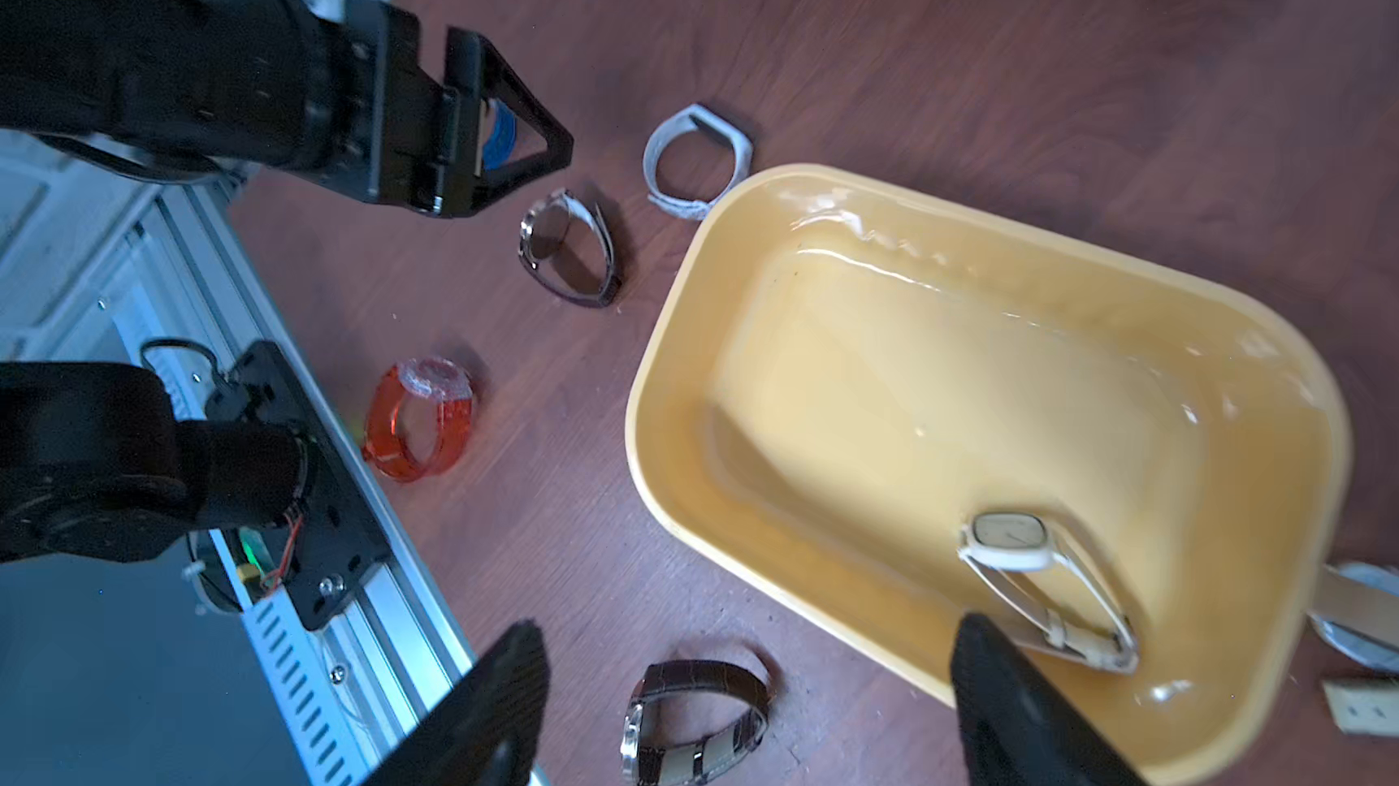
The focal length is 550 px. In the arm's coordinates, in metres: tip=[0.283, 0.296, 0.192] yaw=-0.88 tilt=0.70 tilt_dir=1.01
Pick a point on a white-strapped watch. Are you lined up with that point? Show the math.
White-strapped watch: at (1009, 537)
Where the gripper would land if lowered straight down: (858, 527)
Offset right in the picture ~ 0.067 m
Offset up in the picture ~ 0.000 m
Picture right, in the arm's axes = (cos(yaw), sin(yaw)) = (cos(-0.88), sin(-0.88)) = (0.637, -0.771)
Picture up, in the arm's axes = (-sin(yaw), cos(yaw)) = (0.771, 0.637)
Move = offset right * picture right + offset up * picture up = 0.067 * (0.637, -0.771) + 0.000 * (0.771, 0.637) = (0.043, -0.052) m
Target = tip + move = (0.283, 0.296) + (0.043, -0.052) = (0.326, 0.244) m
Length of the move = sqrt(0.043**2 + (-0.052)**2) = 0.067 m
Lined up (within 0.02 m)? 0.067 >= 0.02, so no
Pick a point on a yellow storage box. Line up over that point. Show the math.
Yellow storage box: at (1249, 334)
Where the gripper would land if lowered straight down: (858, 527)
Offset right in the picture ~ 0.146 m
Offset up in the picture ~ 0.073 m
Picture right, in the arm's axes = (cos(yaw), sin(yaw)) = (cos(-0.88), sin(-0.88)) = (0.637, -0.771)
Picture up, in the arm's axes = (-sin(yaw), cos(yaw)) = (0.771, 0.637)
Move = offset right * picture right + offset up * picture up = 0.146 * (0.637, -0.771) + 0.073 * (0.771, 0.637) = (0.149, -0.066) m
Target = tip + move = (0.283, 0.296) + (0.149, -0.066) = (0.432, 0.230) m
Length of the move = sqrt(0.149**2 + (-0.066)**2) = 0.163 m
Lined up already (within 0.02 m)? 0.163 >= 0.02, so no
